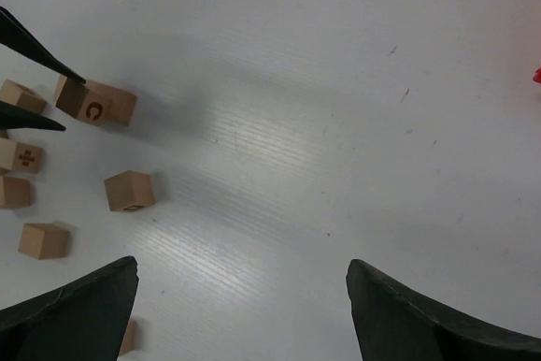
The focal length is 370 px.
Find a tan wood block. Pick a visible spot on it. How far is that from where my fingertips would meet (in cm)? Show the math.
Where the fingertips would meet: at (240, 266), depth ~ 14.9 cm
Tan wood block: at (5, 192), depth ~ 37.3 cm
Forward = object depth - fingertip depth = 37.3 - 14.9 = 22.4 cm
Right of the fingertips ~ -25.0 cm
Down from the fingertips ~ -4.8 cm
Distance = sqrt(forward**2 + right**2 + down**2) = sqrt(22.4**2 + (-25.0)**2 + (-4.8)**2) = 33.9 cm
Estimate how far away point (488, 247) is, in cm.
26.0
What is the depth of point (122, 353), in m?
0.344
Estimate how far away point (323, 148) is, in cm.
29.9
